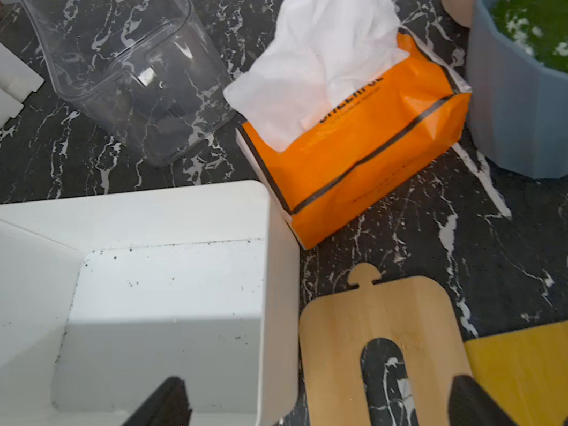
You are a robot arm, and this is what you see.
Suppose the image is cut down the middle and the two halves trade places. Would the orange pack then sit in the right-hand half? no
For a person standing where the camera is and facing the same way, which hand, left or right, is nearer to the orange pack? right
